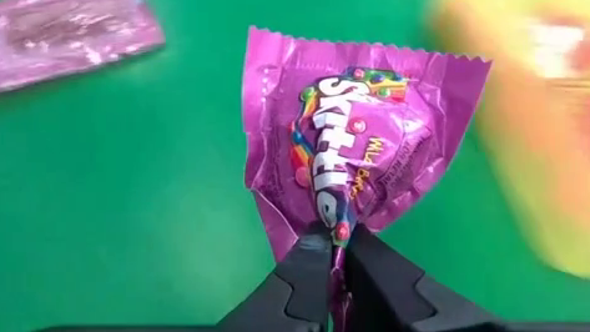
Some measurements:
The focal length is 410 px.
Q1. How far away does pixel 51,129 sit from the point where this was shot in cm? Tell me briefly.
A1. Approximately 20.8 centimetres.

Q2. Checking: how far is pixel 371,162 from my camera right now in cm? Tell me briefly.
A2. Around 10.3 centimetres.

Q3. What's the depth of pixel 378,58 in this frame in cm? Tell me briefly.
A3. That's 12.5 centimetres.

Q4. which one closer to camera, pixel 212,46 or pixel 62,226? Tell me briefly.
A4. It looks like pixel 62,226 is nearer.

